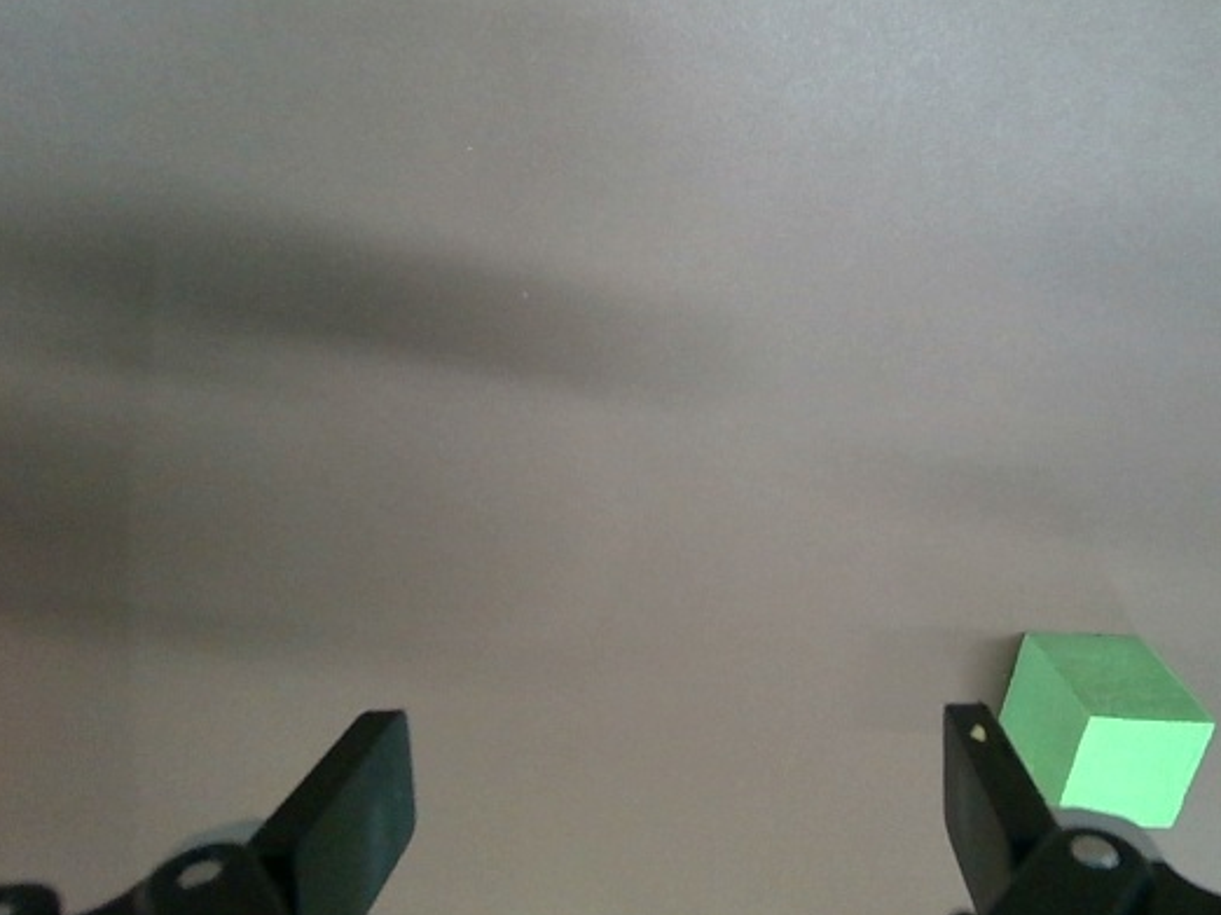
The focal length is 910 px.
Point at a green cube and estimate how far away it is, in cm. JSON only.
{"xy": [1105, 728], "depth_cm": 37.2}
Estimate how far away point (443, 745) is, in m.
0.402
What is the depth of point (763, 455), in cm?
36.9
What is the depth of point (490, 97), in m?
0.307
